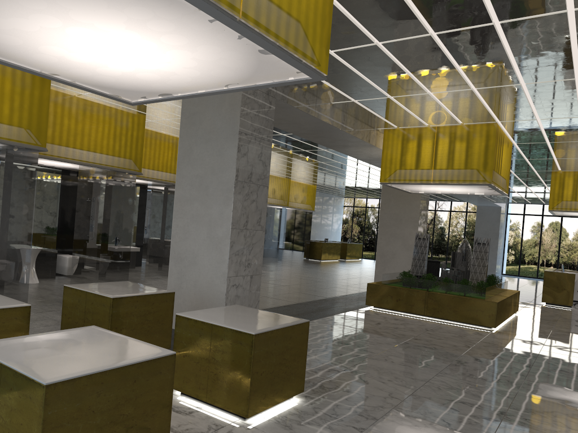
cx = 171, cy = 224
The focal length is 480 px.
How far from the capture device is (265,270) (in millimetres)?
26247

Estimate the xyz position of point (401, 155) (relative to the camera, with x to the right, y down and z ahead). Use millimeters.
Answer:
(7248, -2167, 15224)

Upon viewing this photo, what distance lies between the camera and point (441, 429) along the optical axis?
20.7ft

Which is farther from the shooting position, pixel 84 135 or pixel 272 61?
pixel 84 135

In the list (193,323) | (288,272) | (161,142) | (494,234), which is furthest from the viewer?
(494,234)

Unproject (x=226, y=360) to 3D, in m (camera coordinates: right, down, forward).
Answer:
(0.69, 1.75, 6.16)

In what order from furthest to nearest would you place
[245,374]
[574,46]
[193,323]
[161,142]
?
[161,142] > [574,46] > [193,323] > [245,374]

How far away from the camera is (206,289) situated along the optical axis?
10.2m

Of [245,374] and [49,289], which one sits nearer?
[245,374]

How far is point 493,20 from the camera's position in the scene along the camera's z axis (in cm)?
746

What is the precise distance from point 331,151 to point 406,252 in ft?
17.5

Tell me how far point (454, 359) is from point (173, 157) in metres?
12.8

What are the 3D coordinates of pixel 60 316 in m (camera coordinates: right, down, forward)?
(-2.59, 2.14, 11.11)

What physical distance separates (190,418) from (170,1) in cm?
475

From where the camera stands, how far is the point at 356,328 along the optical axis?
490 inches

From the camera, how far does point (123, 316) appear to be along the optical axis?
7847mm

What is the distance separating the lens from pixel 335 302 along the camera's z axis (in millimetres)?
16788

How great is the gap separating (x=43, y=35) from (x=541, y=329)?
16.8m

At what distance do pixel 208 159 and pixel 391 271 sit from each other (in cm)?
1408

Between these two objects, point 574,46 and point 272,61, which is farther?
point 574,46

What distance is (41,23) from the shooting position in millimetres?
4376

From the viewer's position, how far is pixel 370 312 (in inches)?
599

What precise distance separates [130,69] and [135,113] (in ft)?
35.4
